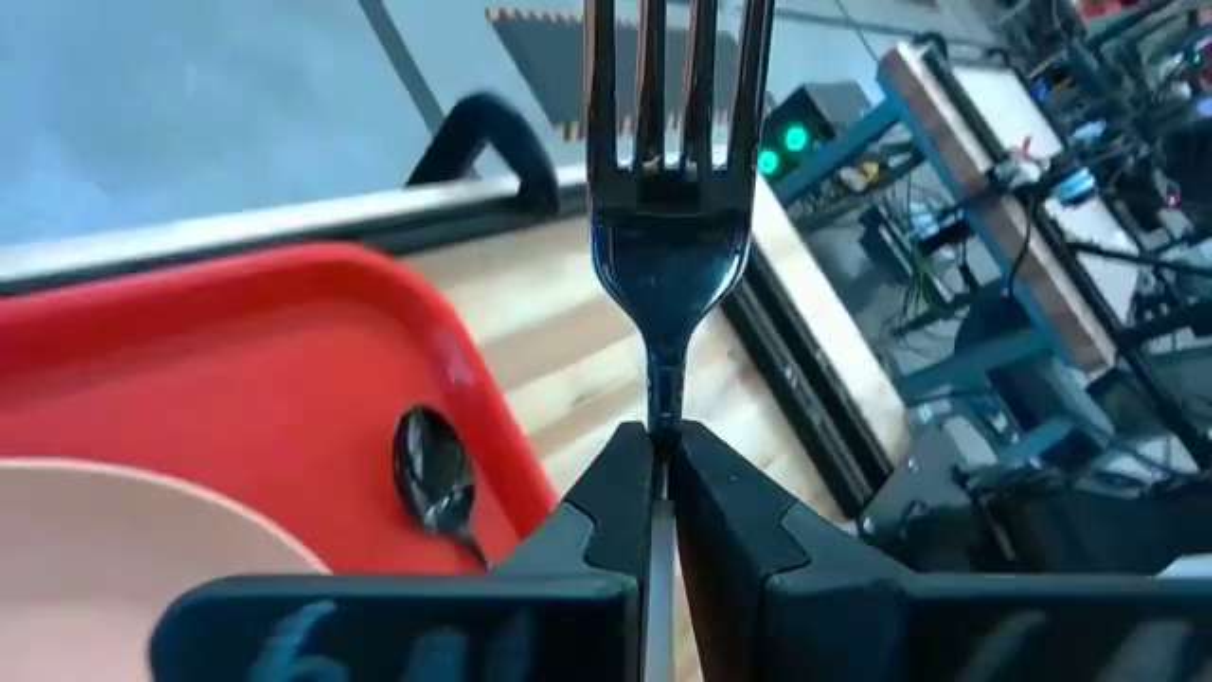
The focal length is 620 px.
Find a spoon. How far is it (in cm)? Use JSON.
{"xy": [430, 463], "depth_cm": 29.1}
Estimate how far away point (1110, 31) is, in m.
2.190
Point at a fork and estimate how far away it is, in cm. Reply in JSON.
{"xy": [671, 207], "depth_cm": 9.6}
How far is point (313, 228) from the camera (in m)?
0.323
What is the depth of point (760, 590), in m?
0.060
